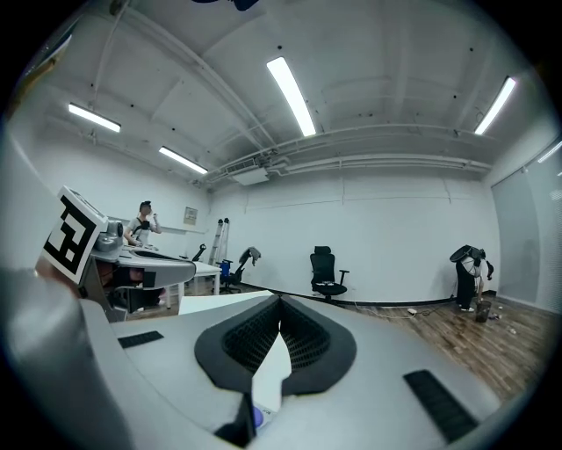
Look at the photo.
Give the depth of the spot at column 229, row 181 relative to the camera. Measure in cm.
399.1 cm
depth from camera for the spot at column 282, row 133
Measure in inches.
100.2 in
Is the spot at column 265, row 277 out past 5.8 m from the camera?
No
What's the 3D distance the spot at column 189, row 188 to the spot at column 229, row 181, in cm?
131.4 cm
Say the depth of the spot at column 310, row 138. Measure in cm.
246.0 cm
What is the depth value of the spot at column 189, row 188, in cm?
357.9 cm
